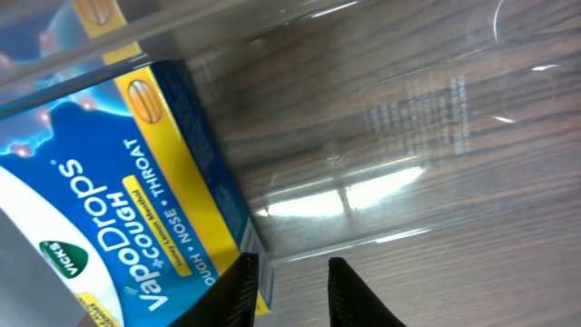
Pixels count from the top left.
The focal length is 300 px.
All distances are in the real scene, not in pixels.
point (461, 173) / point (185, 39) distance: 14 centimetres
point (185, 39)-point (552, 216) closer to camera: Point (185, 39)
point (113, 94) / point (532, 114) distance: 17 centimetres
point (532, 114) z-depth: 13 centimetres
